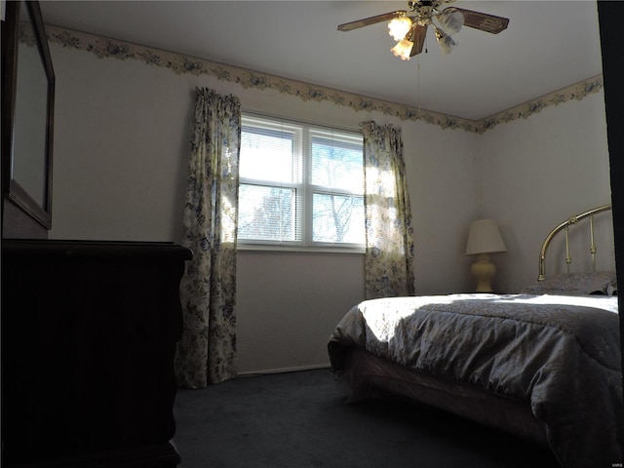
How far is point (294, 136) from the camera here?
405 centimetres

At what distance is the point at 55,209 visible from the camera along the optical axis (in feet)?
10.2

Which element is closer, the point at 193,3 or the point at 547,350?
the point at 547,350

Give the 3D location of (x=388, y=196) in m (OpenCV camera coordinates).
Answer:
(0.72, -0.35, 4.31)

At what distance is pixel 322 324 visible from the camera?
3.98m

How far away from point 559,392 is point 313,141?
3023 millimetres

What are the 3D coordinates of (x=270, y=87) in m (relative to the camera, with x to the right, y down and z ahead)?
(-0.36, -1.26, 3.95)

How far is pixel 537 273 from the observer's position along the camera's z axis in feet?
14.2

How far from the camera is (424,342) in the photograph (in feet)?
7.28

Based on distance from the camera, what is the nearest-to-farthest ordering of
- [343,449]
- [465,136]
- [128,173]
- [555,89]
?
1. [343,449]
2. [128,173]
3. [555,89]
4. [465,136]

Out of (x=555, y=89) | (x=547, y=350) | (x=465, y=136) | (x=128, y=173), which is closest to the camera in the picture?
(x=547, y=350)

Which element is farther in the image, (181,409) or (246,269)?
(246,269)

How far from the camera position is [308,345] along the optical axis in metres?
3.91

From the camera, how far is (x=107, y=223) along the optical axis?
10.6 feet

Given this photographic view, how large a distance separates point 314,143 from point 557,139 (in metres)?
2.24

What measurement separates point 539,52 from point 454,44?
1397 millimetres

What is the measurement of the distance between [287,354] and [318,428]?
148cm

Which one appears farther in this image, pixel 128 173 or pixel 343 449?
pixel 128 173

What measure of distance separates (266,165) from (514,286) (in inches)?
107

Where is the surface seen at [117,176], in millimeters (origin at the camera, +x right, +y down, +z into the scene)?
(-1398, -410, 3303)

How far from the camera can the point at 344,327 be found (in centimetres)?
283

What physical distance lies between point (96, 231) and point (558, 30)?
11.5 ft

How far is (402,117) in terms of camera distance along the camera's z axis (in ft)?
15.0
